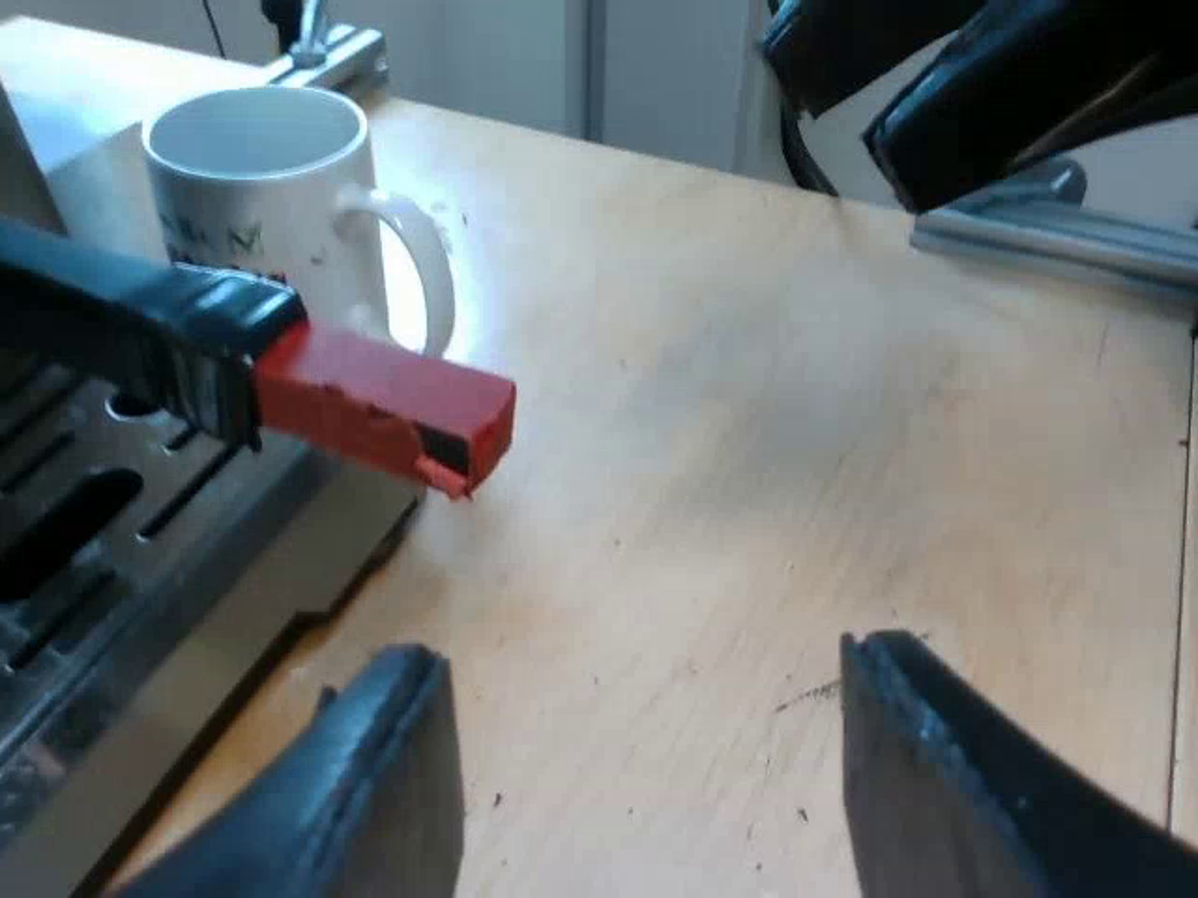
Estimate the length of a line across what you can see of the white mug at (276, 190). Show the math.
Actual span ~ 10.5 cm
Opposite edges: (144, 149), (440, 242)
Span in pixels = sqrt((440 - 144)**2 + (242 - 149)**2) = 310 px
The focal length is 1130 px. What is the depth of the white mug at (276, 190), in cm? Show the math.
Depth = focal length * actual span / span in pixels = 1130 * 10.5 / 310 = 38.3 cm
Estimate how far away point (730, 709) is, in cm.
34.1
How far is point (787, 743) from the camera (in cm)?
33.3
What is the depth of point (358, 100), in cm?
64.8
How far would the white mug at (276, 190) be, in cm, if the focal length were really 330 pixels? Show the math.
Depth = focal length * actual span / span in pixels = 330 * 10.5 / 310 = 11.2 cm
